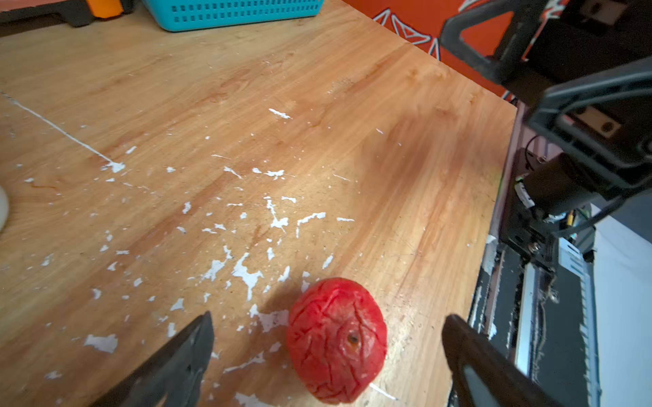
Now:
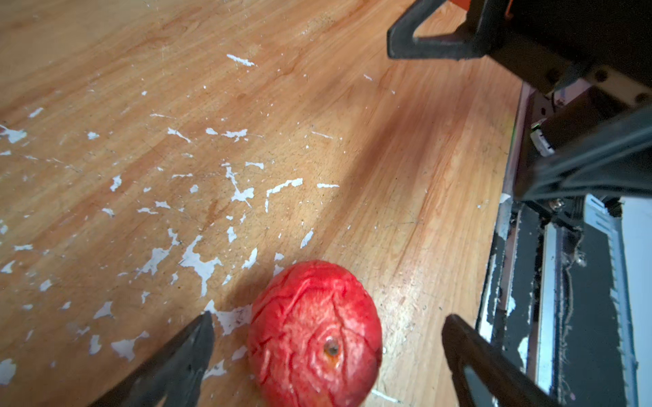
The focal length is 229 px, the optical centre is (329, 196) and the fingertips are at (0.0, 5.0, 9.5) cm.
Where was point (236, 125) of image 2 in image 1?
[275, 166]
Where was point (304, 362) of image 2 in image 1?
[335, 345]
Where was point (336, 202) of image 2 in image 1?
[351, 233]
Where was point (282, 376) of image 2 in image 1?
[320, 353]
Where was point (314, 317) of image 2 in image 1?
[342, 315]
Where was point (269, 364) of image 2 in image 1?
[310, 345]
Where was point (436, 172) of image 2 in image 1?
[433, 214]
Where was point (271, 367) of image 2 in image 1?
[312, 347]
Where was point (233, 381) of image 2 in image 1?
[270, 369]
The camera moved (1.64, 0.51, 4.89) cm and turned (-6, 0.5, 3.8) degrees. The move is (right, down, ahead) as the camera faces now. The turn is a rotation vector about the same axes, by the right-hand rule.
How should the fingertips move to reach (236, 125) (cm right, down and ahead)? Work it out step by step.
Match in image 1: (275, 166)
Lens distortion: small
Without the rotation = (275, 166) rotated by (6, -0.5, -3.8) degrees = (269, 145)
Parallax in x = 269 − 236 = 33 px
Pixels from centre = 269 − 329 = -60 px
Depth = (focal length × move right − pixels from centre × move ahead) ÷ parallax = (229 × 1.64 − (-60) × 4.89) ÷ 33 = (375.56 − (-293.4)) ÷ 33 = 668.96 ÷ 33 = 20.3 cm
Right of the camera ≈ -8.3 cm
Down from the camera ≈ -6.0 cm
From the fingertips = (right, down, depth) − fingertips = (-8.3, -6.0, 20.3) − (0.0, 5.0, 9.5) = (-8.3, -11.0, 10.8) cm
Between the fingers? no
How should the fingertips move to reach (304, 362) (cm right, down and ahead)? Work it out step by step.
Match in image 1: (335, 345)
Lens distortion: small
Without the rotation = (335, 345) rotated by (6, -0.5, -3.8) degrees = (341, 312)
Parallax in y = 312 − 362 = -50 px
Pixels from centre = 312 − 196 = 116 px
Depth = (focal length × move down − pixels from centre × move ahead) ÷ parallax = (229 × 0.51 − 116 × 4.89) ÷ (-50) = (116.79 − 567.24) ÷ (-50) = -450.45 ÷ (-50) = 9.0 cm
Right of the camera ≈ -1.0 cm
Down from the camera ≈ 6.1 cm
From the fingertips = (right, down, depth) − fingertips = (-1.0, 6.1, 9.0) − (0.0, 5.0, 9.5) = (-1.0, 1.1, -0.5) cm
Between the fingers? yes
